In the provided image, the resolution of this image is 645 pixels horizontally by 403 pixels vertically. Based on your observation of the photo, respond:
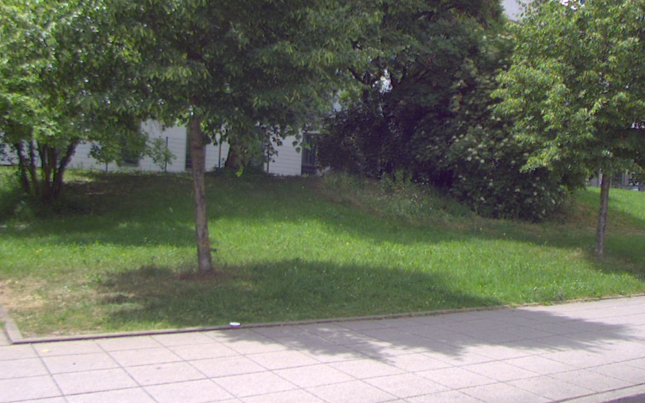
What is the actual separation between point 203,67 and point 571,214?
15.9 m

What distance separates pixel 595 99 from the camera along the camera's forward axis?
12.3 metres

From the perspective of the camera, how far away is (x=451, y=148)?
19860 millimetres

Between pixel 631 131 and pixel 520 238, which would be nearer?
pixel 631 131

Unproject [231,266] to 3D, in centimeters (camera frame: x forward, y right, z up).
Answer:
(932, -132, -91)

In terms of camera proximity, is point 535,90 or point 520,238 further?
point 520,238

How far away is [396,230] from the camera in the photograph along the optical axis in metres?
15.2

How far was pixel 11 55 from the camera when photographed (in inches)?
293

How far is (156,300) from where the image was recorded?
7174mm

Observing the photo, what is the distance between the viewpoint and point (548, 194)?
61.2 ft

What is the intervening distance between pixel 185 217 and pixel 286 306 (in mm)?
7941

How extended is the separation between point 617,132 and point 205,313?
996cm

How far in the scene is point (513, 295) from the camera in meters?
8.90

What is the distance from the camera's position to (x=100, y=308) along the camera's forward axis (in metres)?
6.87

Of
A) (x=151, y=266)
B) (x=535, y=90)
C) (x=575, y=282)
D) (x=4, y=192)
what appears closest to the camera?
(x=151, y=266)

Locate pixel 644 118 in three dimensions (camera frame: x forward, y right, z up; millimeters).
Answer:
(12568, 6375, 1588)

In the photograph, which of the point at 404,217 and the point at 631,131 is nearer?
the point at 631,131

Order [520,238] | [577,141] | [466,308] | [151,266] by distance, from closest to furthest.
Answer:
[466,308] → [151,266] → [577,141] → [520,238]

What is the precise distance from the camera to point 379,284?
9001 millimetres

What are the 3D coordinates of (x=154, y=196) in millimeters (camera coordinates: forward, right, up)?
(17360, -4523, 116)

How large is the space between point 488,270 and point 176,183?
11.4 meters

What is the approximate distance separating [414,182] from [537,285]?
37.7 feet

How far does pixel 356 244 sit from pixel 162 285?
518 cm
